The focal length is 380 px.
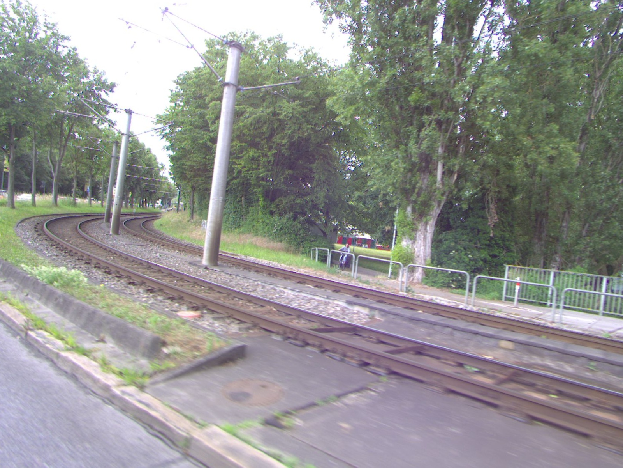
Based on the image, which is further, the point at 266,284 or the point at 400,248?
the point at 400,248

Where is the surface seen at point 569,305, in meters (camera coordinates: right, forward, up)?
(8.47, 12.12, -2.24)

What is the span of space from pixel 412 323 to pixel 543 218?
1459 centimetres

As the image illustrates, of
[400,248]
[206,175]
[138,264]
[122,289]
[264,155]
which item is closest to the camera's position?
[122,289]

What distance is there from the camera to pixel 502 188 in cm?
1561

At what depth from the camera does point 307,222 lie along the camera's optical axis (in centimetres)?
3198

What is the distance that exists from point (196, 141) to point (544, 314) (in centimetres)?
2656

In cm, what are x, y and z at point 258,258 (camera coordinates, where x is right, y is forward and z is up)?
(-242, 1768, -108)

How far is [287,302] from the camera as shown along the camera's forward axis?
822 centimetres

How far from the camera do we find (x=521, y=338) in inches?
240

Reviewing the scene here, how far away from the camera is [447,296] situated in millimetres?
12577

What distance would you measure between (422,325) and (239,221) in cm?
2551

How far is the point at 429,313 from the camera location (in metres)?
8.07

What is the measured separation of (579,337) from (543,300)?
4956 mm

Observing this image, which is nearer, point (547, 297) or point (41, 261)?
point (41, 261)

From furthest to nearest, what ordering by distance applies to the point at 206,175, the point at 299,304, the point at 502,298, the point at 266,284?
the point at 206,175 > the point at 502,298 > the point at 266,284 > the point at 299,304

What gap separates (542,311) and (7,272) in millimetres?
13041

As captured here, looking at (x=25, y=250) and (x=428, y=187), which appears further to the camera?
(x=428, y=187)

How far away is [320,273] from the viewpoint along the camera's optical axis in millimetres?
14373

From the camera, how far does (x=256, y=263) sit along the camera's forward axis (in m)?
15.4

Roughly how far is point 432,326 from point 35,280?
21.1 ft

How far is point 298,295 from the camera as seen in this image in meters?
8.92

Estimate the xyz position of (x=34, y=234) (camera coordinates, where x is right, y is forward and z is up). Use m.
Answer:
(-10.82, 15.66, -0.04)
